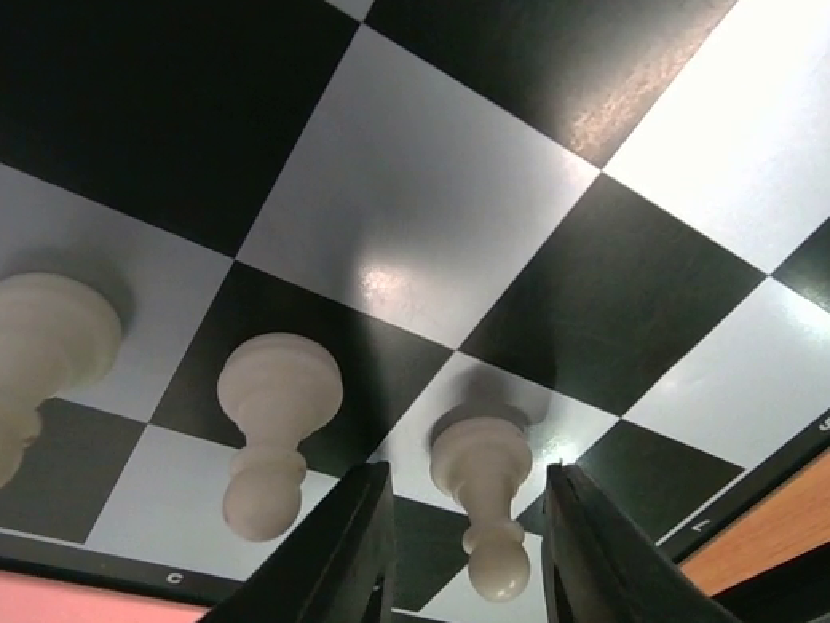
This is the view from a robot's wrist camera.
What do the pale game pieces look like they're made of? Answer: Smooth plastic, by the look of it
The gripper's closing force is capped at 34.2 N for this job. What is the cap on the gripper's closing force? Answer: The closing force is capped at 34.2 N.
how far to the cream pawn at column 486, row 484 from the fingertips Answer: ~0.008 m
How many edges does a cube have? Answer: A cube has twelve edges.
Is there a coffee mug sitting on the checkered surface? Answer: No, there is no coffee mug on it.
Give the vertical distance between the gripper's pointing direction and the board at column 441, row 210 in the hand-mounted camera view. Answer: up 0.047 m
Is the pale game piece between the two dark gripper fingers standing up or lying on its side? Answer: It is standing upright.
